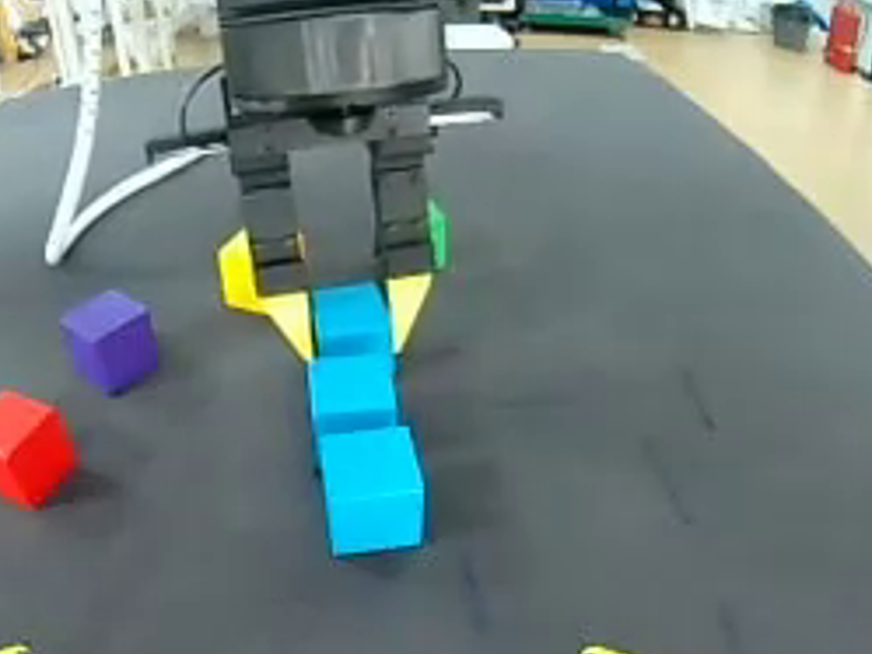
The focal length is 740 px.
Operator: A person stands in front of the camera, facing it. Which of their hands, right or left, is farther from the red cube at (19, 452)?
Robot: left
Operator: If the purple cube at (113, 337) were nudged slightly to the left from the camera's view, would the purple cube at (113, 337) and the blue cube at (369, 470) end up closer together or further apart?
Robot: further apart
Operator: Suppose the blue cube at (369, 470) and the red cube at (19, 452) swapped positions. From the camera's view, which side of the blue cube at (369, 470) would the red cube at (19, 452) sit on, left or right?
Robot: right
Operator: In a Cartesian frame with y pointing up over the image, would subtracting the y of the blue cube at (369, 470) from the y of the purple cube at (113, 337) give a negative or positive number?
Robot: positive
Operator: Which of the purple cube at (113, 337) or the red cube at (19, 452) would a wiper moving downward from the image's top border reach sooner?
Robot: the purple cube
